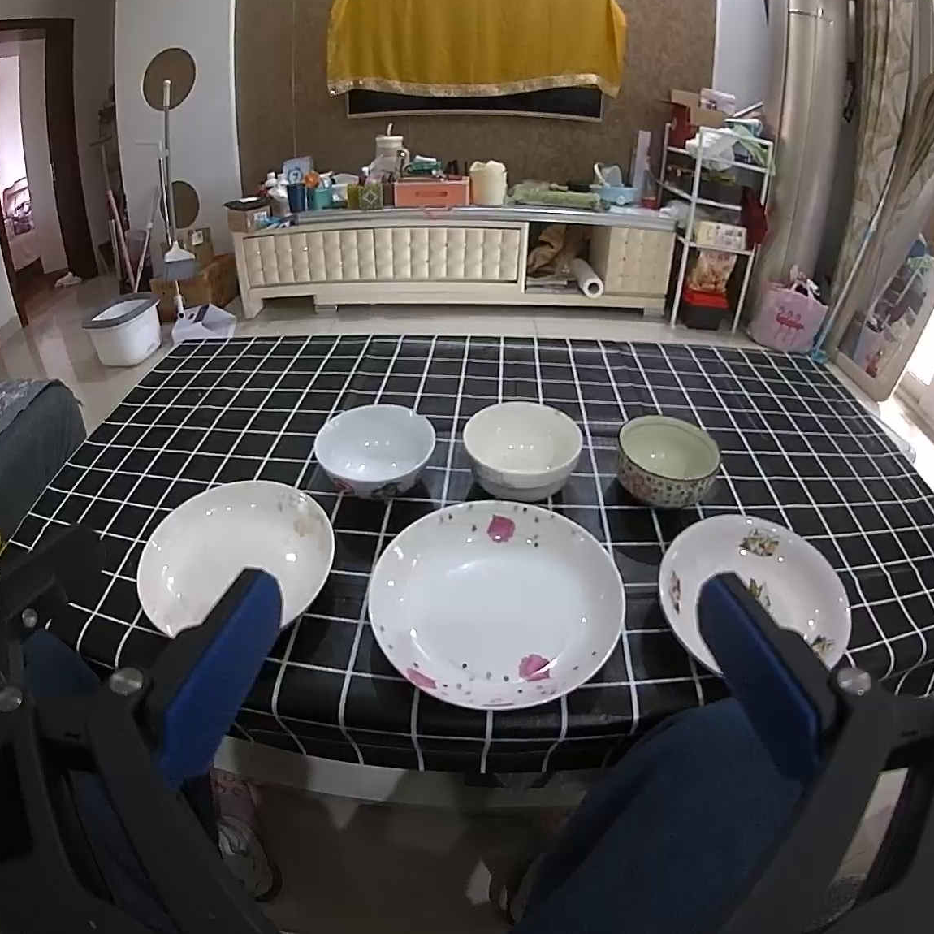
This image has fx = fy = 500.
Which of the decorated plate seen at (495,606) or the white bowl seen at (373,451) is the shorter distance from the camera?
decorated plate
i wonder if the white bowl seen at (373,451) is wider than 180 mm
nope
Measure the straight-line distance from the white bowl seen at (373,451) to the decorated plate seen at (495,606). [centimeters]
20.1
